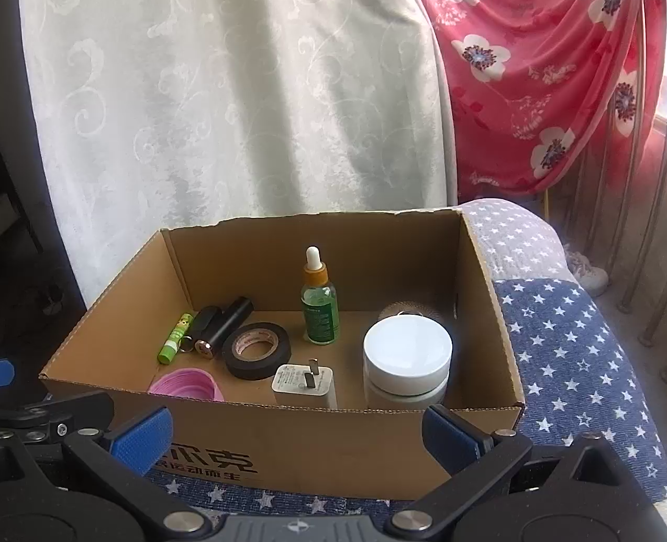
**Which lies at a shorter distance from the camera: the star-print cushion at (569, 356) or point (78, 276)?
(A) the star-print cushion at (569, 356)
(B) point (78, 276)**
A

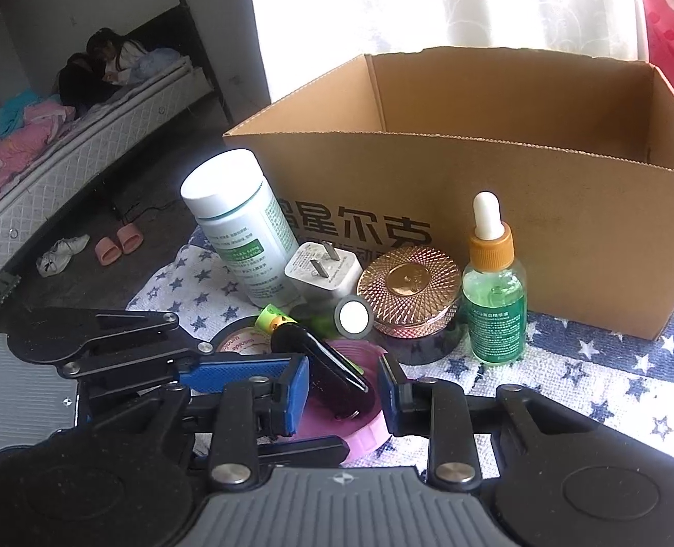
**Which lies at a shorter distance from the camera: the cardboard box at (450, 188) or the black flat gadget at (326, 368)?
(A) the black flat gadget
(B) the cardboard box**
A

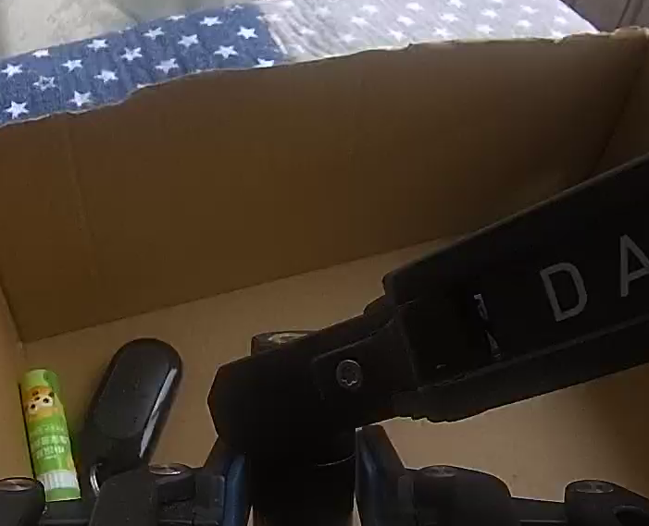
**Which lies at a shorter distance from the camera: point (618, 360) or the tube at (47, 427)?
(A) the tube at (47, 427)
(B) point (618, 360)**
B

